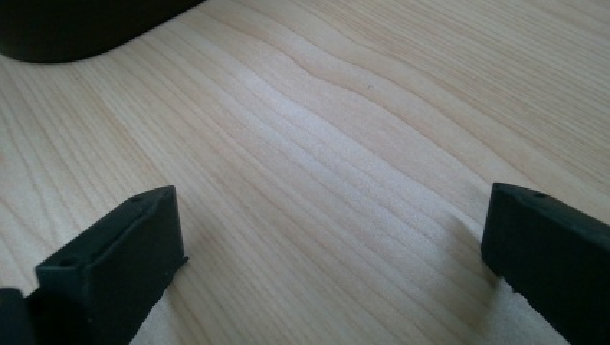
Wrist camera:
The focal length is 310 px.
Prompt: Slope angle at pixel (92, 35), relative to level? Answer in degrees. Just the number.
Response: 87

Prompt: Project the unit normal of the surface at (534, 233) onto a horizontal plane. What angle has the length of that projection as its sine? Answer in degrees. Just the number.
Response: 87

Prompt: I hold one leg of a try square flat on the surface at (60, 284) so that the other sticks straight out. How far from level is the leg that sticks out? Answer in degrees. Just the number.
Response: 48

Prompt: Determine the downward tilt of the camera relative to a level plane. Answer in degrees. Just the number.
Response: 63

